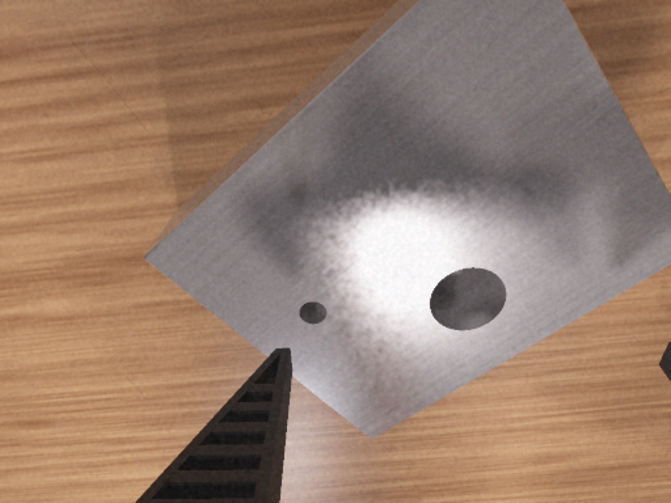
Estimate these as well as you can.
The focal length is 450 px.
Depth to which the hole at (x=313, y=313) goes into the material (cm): 0.7 cm
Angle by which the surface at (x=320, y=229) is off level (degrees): 0°
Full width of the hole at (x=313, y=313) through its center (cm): 0.8 cm
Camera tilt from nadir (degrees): 29°
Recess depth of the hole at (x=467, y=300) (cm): 1.7 cm
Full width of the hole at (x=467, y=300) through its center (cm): 2.1 cm
